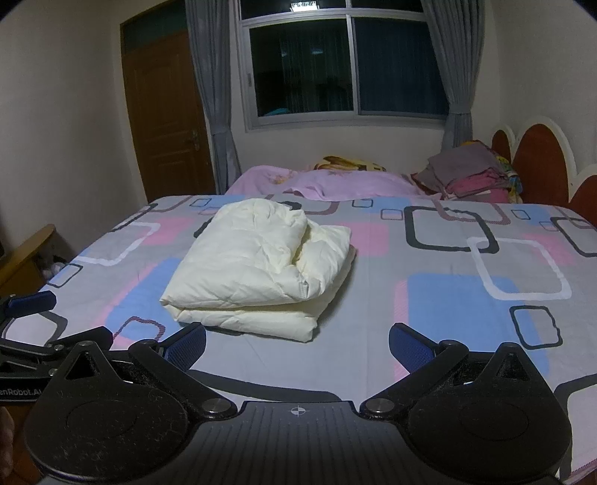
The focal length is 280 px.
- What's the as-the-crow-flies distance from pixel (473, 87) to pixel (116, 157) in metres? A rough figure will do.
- A straight line from pixel (473, 87) to pixel (116, 157) would be 3.1 meters long.
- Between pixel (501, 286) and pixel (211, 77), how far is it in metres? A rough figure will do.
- Pixel (211, 77) and pixel (501, 286) sit about 2.2 meters from each other.
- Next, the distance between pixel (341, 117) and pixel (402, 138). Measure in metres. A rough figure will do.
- The distance of pixel (341, 117) from pixel (402, 138) is about 0.5 meters.
